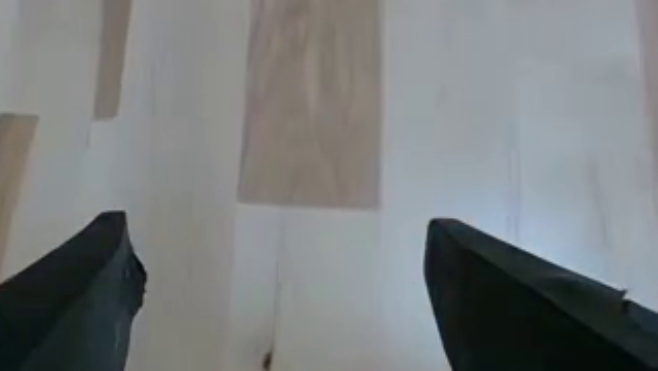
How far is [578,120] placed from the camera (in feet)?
0.768

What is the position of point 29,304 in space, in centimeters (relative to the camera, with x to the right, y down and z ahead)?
(-3.3, 1.3, 7.0)

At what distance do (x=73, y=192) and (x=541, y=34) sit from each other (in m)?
0.169

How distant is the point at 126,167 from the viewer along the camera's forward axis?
0.219m

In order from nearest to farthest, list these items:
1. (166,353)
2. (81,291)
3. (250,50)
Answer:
(81,291) < (166,353) < (250,50)

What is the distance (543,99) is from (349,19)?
7.0 centimetres

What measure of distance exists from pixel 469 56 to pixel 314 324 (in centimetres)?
10.4

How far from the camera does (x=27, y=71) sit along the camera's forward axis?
223 millimetres

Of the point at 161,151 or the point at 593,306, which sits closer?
the point at 593,306

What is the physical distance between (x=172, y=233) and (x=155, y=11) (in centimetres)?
8.1

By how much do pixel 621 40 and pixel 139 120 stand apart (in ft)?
0.548

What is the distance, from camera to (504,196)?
0.744 feet

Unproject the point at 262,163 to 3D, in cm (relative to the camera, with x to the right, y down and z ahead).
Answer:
(-2.2, -0.7, 22.3)

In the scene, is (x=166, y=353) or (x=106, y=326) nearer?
(x=106, y=326)

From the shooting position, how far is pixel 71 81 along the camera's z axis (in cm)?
22.4

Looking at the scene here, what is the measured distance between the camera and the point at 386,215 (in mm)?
223

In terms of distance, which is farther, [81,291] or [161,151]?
[161,151]

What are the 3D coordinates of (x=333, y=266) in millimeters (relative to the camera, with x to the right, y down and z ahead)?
(0, 25, 218)

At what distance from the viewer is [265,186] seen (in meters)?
0.221

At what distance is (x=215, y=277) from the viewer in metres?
0.214

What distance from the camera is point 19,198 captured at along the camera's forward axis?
21.4 centimetres

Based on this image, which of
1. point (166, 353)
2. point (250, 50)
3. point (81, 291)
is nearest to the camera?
point (81, 291)

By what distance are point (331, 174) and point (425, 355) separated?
6.3 centimetres
